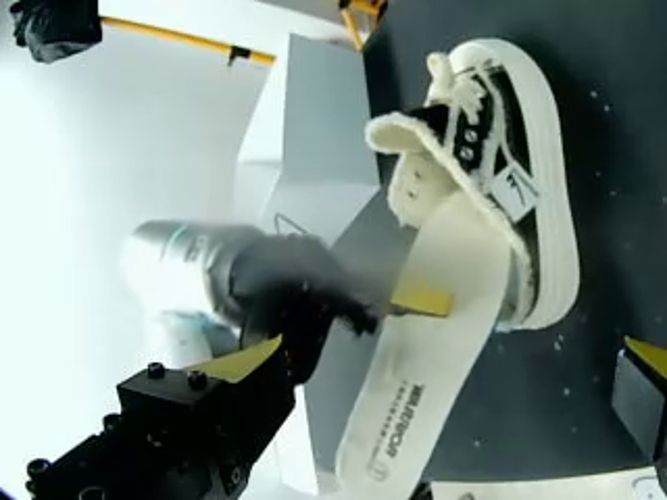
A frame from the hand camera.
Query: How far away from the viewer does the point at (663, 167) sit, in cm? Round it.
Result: 22 cm
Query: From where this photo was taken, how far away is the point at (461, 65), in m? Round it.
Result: 0.35 m
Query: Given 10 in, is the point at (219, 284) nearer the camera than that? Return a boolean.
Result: False
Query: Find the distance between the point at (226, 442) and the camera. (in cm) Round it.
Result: 9 cm
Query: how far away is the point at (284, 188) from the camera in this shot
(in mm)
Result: 584 mm
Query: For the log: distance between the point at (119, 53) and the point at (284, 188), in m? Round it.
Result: 1.89 m
